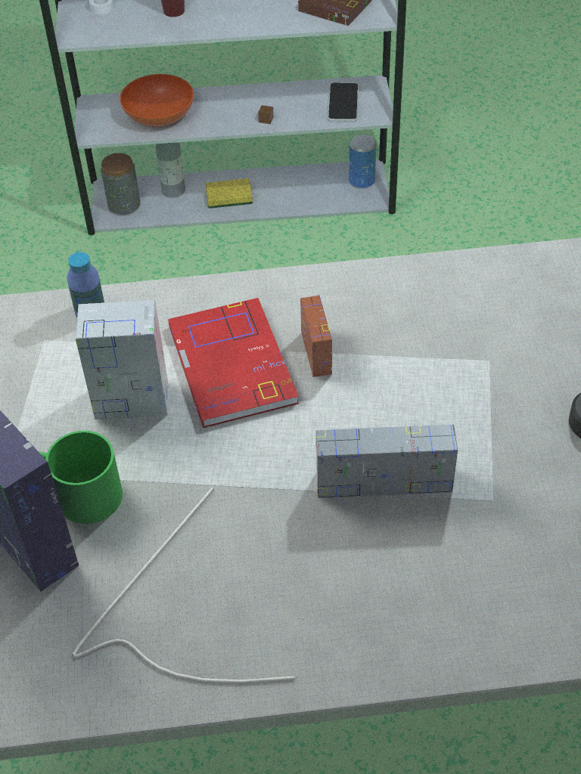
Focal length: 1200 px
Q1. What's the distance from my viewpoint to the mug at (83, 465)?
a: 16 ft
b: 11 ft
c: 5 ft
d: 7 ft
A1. c: 5 ft

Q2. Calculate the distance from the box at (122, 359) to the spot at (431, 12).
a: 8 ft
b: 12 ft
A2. a: 8 ft

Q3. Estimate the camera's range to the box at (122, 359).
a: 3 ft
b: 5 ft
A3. b: 5 ft

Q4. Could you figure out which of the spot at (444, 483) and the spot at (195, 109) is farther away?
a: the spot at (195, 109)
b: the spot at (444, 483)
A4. a: the spot at (195, 109)

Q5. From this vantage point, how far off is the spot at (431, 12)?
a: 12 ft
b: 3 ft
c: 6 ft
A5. a: 12 ft

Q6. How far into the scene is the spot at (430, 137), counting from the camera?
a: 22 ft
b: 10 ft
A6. b: 10 ft

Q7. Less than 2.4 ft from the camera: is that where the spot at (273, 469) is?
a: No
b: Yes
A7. a: No

